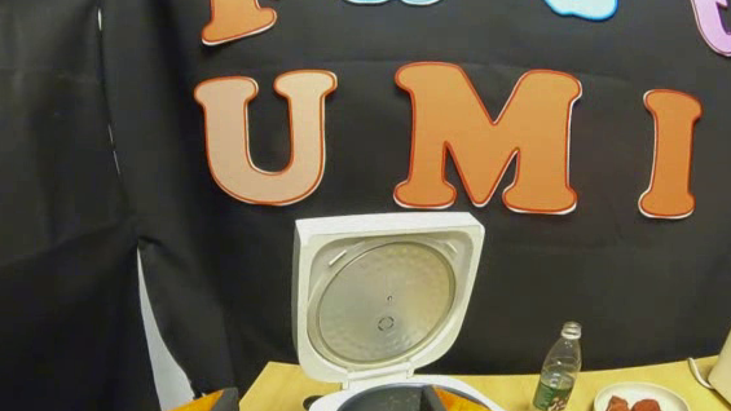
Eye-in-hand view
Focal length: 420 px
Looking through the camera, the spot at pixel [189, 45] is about 83 centimetres away.
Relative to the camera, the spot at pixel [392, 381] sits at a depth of 51 centimetres.
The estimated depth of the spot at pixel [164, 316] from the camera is 95 centimetres.
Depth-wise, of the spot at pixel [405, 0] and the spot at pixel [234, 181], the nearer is the spot at pixel [405, 0].
